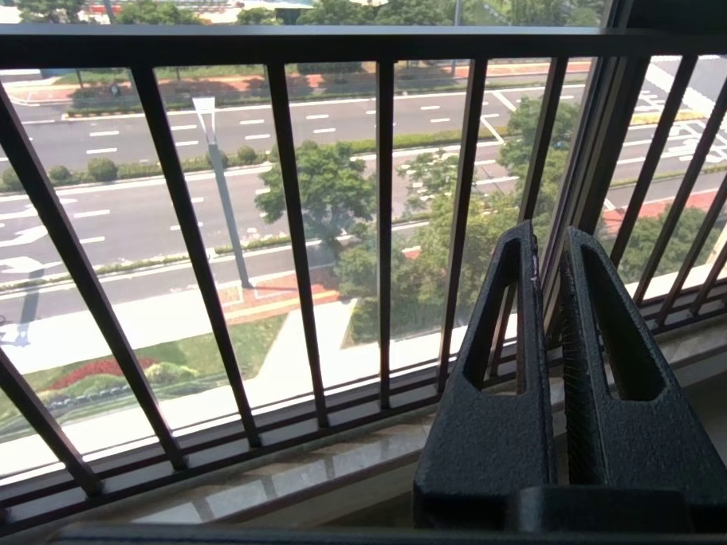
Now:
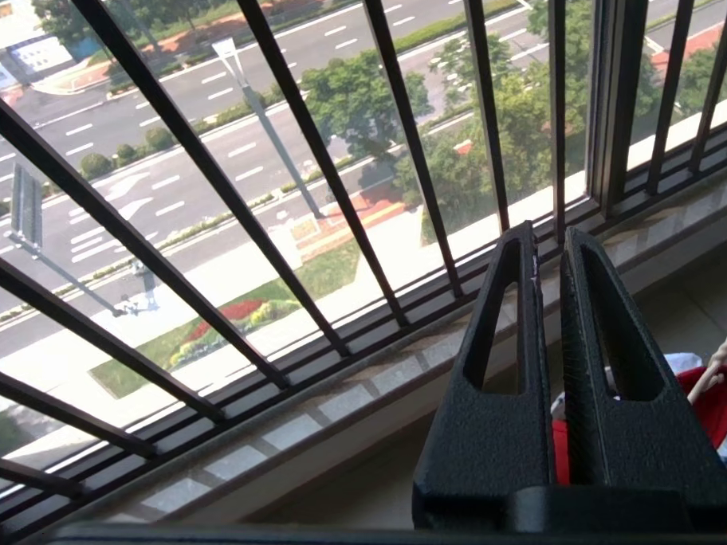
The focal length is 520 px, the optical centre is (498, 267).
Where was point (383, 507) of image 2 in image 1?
out of view
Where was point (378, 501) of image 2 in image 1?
out of view
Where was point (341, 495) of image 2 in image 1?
out of view
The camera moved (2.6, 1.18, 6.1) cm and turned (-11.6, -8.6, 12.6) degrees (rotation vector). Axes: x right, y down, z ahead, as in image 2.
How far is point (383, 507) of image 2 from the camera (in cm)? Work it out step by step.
Same point in image 1: out of view, so can't triangulate
Depth by eye: about 122.2 cm
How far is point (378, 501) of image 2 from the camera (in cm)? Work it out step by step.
Same point in image 1: out of view, so can't triangulate
Depth by eye: about 122.9 cm
